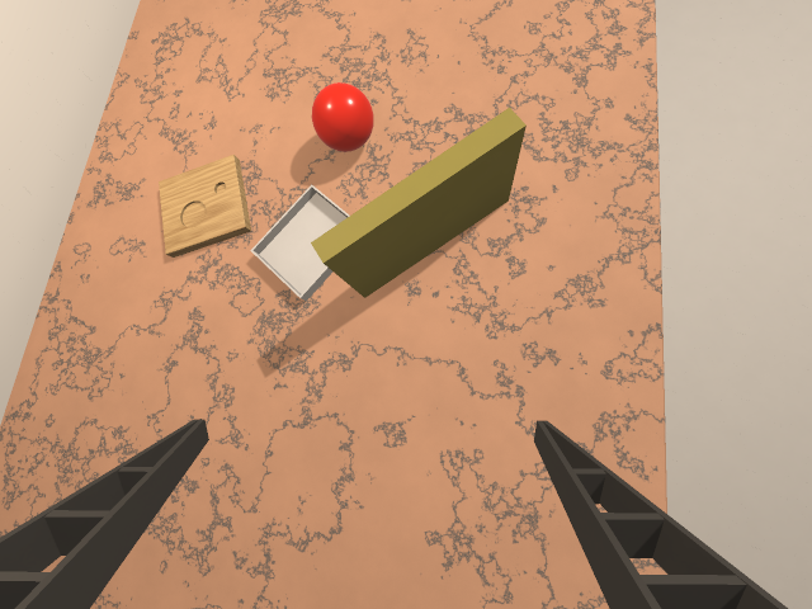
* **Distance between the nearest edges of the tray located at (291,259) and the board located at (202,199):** 2.9 cm
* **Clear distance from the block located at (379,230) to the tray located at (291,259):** 2.8 cm
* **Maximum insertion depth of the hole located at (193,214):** 0.3 cm
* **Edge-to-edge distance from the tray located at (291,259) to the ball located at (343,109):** 4.5 cm
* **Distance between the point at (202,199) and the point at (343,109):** 20.4 cm
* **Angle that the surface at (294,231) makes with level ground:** 0°
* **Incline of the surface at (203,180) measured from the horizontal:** 0°
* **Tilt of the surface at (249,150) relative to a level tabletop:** 0°
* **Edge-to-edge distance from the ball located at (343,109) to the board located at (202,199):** 11.2 cm
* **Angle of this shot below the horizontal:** 74°
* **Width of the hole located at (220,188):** 1.6 cm
